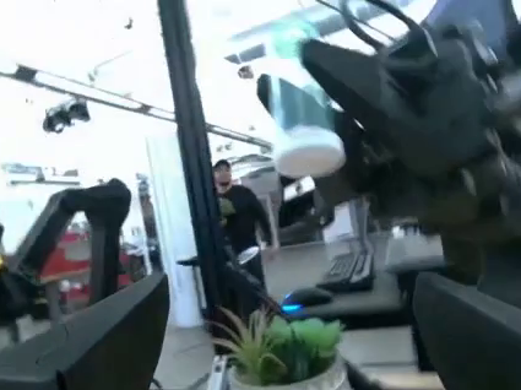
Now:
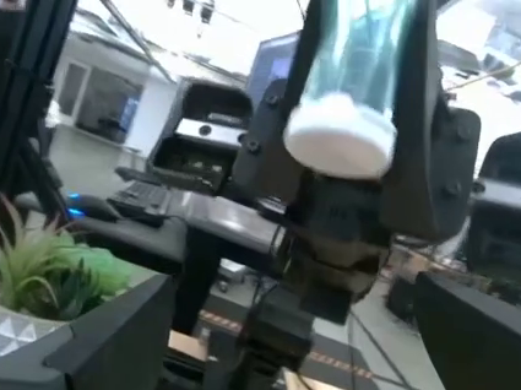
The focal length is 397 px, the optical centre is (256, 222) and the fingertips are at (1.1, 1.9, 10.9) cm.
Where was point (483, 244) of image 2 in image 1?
out of view
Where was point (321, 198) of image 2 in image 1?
[387, 186]
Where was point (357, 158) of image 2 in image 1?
[322, 158]
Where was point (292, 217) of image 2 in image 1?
[383, 211]
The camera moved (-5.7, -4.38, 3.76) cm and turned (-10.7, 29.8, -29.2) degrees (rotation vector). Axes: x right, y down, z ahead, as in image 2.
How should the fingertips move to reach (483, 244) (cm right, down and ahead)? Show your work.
Match in image 1: out of view, so can't triangulate
Depth ≈ 16.3 cm
Right of the camera = (x - centre x) × depth / focal length = (483 - 256) × 16.3 / 397 = 9.3 cm
Down from the camera = (y - centre y) × depth / focal length = (244 - 222) × 16.3 / 397 = 0.9 cm
From the fingertips = (right, down, depth) - fingertips = (9.3, 0.9, 16.3) - (1.1, 1.9, 10.9) = (8.2, -1.0, 5.4) cm
Between the fingers? no
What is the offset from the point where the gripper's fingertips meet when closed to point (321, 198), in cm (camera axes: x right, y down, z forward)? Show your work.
Match in image 1: (387, 186)
Lens distortion: small
With the camera's turn undone = (387, 186) rotated by (10.7, -29.8, 29.2) degrees = (204, 130)
Shift in x = 204 - 321 = -117 px
Pixels from centre = 204 - 256 = -52 px
Depth = (focal length × move right - pixels from centre × move ahead) / shift = (397 × (-5.7) - (-52) × 3.76) / (-117) = (-2262.9 - (-195.52)) / (-117) = -2067.38 / (-117) = 17.7 cm
Right of the camera = (x - centre x) × depth / focal length = (321 - 256) × 17.7 / 397 = 2.9 cm
Down from the camera = (y - centre y) × depth / focal length = (198 - 222) × 17.7 / 397 = -1.1 cm
From the fingertips = (right, down, depth) - fingertips = (2.9, -1.1, 17.7) - (1.1, 1.9, 10.9) = (1.8, -3.0, 6.8) cm
Between the fingers? no
